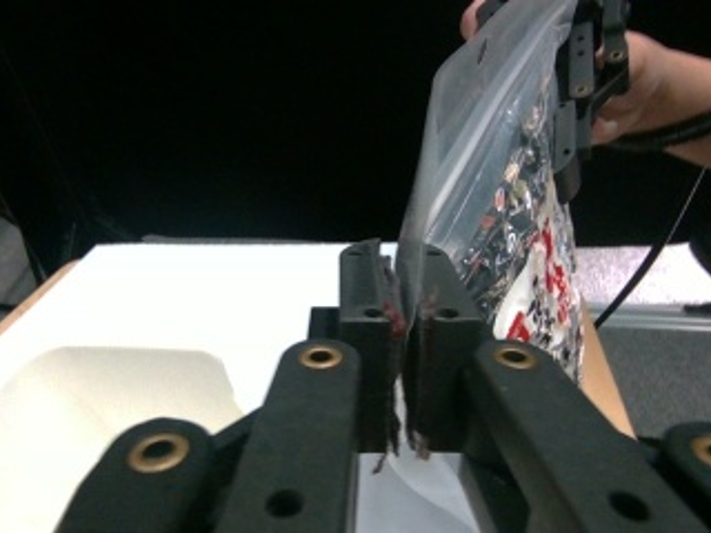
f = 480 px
Input: Looking at this photo, what's the depth of the spot at pixel (127, 127), in centimetres?
Output: Approx. 118.3 centimetres.
Input: which one closer to camera, the spot at pixel (256, 269) or the spot at pixel (58, 254)?
Output: The spot at pixel (256, 269).
Input: How far apart are the spot at pixel (256, 269) and the spot at pixel (698, 327) in real space, point to point, in centimetres?
Output: Approx. 131.7 centimetres.
Input: depth from camera for the spot at pixel (358, 272)
(Unit: centimetres)
Output: Approx. 10.3 centimetres.
Input: what depth is the spot at pixel (698, 327) at
(Unit: centimetres)
Output: Approx. 131.2 centimetres.
Input: Give the depth of the spot at pixel (47, 109) relative to the camera. (Unit: centimetres)
Output: Approx. 120.3 centimetres.
